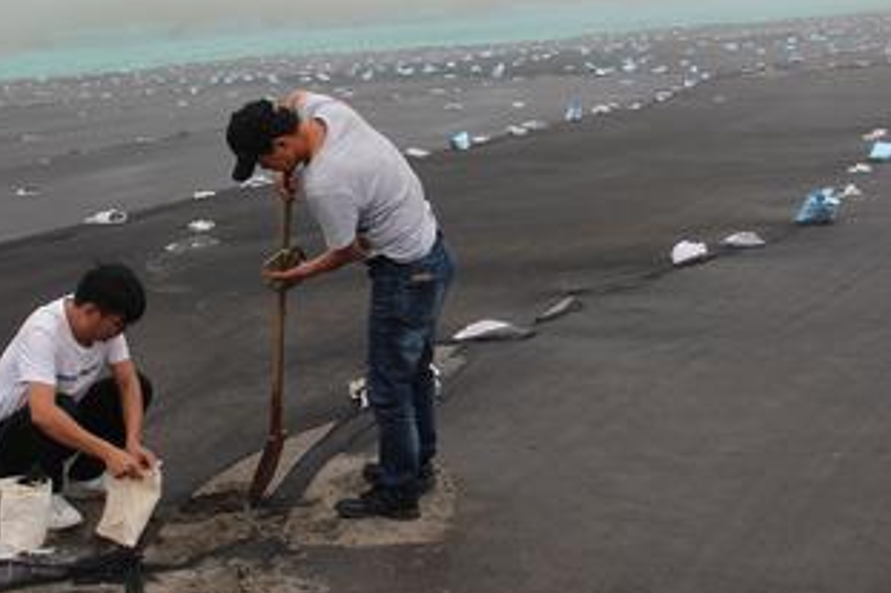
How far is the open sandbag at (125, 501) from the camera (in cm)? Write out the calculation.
Edges: (148, 469), (131, 549)
Real span ≈ 32.6 cm
Span in pixels = sqrt((148 - 131)^2 + (549 - 469)^2) = 82 px
Focal length ≈ 1220 px
Depth = focal length * real span / span in pixels = 1220 * 32.6 / 82 = 485.0 cm
